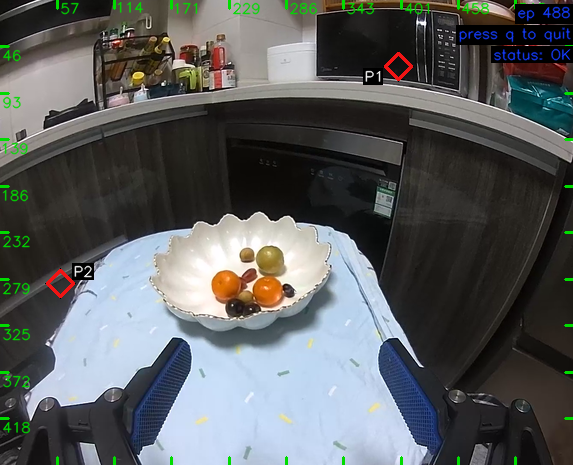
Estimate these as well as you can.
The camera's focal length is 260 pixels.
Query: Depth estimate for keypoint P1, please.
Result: It's roughly 56.2cm from the lens.
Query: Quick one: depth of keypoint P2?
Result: 56.1cm from the camera.
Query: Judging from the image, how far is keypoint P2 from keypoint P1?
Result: About 113.4cm.
